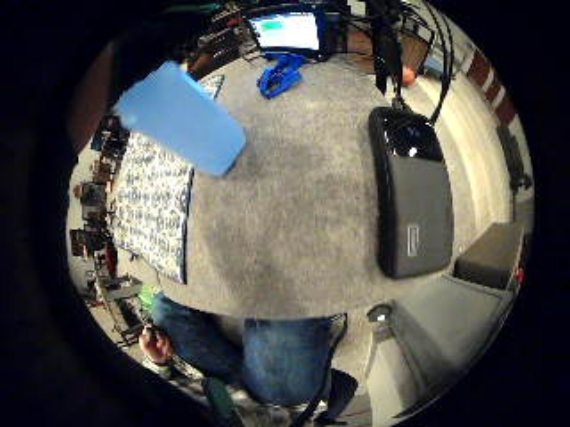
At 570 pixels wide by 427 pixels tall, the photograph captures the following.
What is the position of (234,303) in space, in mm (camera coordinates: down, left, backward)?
(106, 59, -118)

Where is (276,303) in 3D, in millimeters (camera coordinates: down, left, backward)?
(93, 12, -110)

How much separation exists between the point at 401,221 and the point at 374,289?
0.216 ft

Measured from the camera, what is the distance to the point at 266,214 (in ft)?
0.402

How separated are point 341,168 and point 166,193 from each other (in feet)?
0.756

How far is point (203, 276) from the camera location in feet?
0.426

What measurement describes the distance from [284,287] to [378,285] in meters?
0.085

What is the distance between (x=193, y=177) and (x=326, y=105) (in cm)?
18.3

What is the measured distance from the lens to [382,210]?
0.312ft

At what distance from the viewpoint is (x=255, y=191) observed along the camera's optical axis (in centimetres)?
12.8

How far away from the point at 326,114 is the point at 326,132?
0.024 metres

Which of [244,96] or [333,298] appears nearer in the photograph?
[333,298]

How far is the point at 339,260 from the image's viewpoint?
4.08 inches

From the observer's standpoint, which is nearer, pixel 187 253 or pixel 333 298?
pixel 333 298

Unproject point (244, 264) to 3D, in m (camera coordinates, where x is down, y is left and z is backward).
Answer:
(0.057, 0.043, -0.121)

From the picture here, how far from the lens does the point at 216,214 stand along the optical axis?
0.135m

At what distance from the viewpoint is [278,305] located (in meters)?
0.109

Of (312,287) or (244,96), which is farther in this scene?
(244,96)

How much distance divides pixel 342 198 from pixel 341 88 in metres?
0.136

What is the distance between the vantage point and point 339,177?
11.1 centimetres

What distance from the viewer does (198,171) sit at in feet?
0.489
